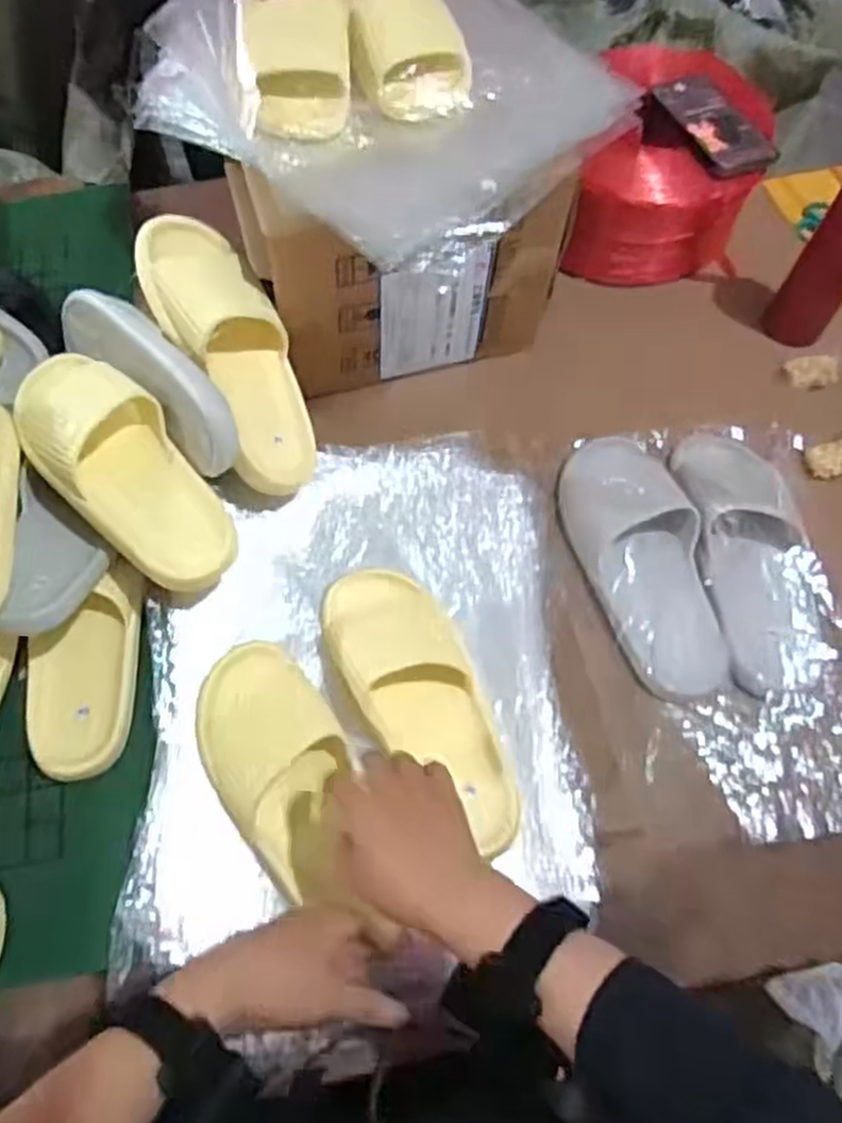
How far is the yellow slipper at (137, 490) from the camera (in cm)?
68.9
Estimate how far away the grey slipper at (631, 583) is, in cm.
73.1
